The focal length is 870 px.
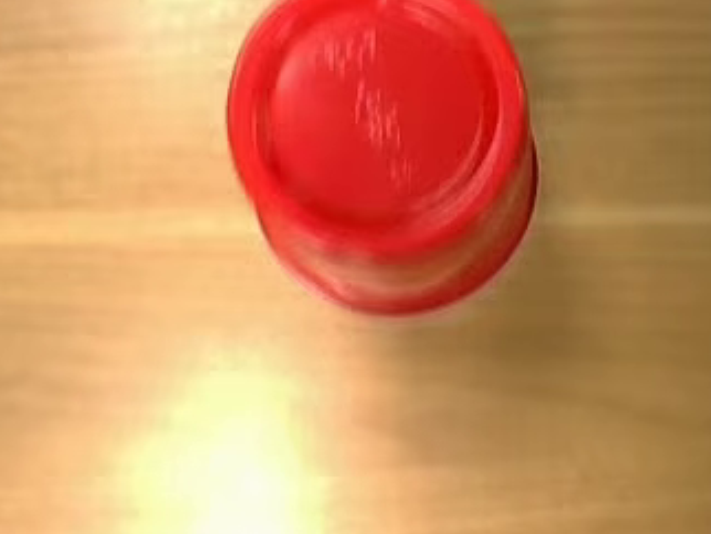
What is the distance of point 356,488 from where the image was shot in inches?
11.39

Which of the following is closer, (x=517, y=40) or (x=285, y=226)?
(x=285, y=226)

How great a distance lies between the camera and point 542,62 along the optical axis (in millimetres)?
285

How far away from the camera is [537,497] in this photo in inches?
11.20

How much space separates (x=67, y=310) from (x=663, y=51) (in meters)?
0.22

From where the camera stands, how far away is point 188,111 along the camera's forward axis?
29.4 centimetres

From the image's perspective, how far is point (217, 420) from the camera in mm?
293

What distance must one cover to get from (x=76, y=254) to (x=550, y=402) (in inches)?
6.62

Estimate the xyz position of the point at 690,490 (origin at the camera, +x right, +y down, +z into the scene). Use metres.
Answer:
(0.110, 0.074, 0.281)

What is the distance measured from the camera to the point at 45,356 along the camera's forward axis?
29.7cm

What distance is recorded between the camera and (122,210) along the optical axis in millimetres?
295

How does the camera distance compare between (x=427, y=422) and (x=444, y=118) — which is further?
(x=427, y=422)

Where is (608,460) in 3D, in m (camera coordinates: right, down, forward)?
(0.083, 0.064, 0.283)

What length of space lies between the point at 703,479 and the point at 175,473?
0.579 feet

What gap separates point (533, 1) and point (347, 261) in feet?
0.47

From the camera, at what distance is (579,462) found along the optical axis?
0.930 ft

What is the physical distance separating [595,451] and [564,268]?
62 mm

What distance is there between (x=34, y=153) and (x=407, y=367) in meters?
0.15

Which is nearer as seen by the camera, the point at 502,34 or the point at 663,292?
the point at 502,34

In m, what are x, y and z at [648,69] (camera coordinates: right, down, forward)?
(0.095, -0.064, 0.282)

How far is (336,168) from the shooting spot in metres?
0.18
